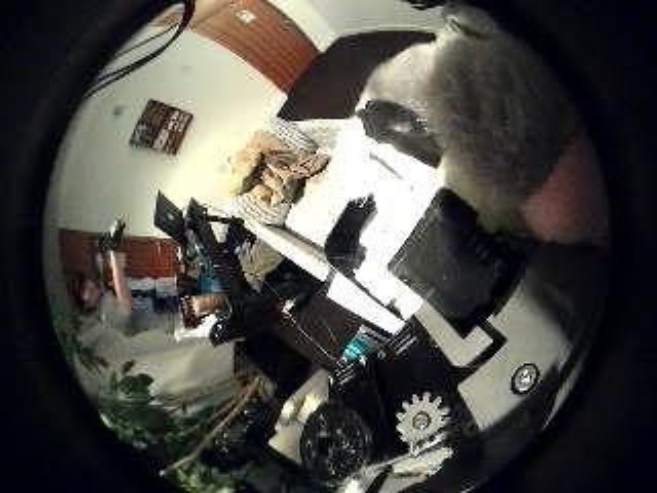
[INFO] 3D dist pixel <208, 272> to pixel <278, 120>: 37 inches
[INFO] pixel <208, 272> camera distance: 27 inches
[INFO] pixel <284, 116>–pixel <251, 366> distance: 119 inches
[INFO] pixel <243, 128>–pixel <286, 231> distance: 74 inches
